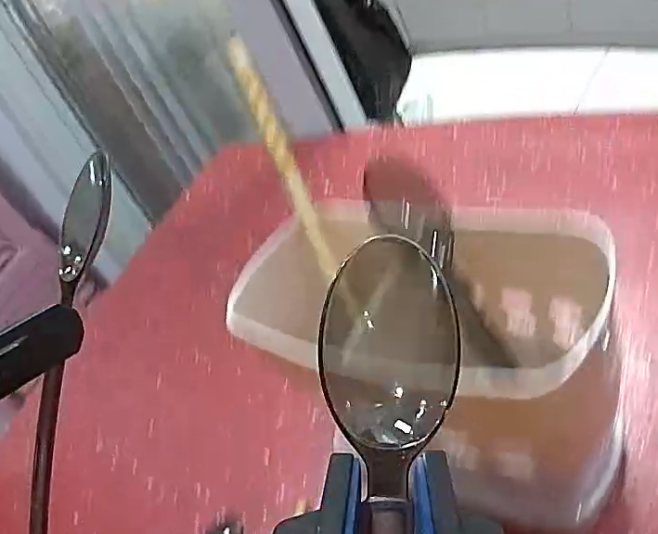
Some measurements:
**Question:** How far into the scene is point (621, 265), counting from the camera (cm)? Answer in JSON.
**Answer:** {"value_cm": 34.7}

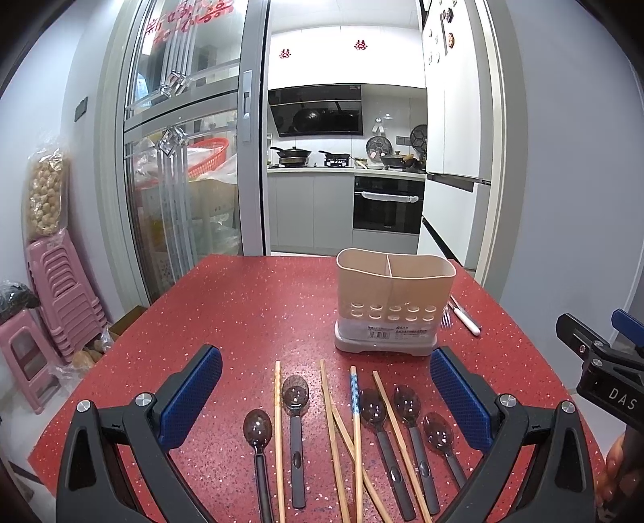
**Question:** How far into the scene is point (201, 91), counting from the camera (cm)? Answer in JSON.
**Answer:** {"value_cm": 57.2}

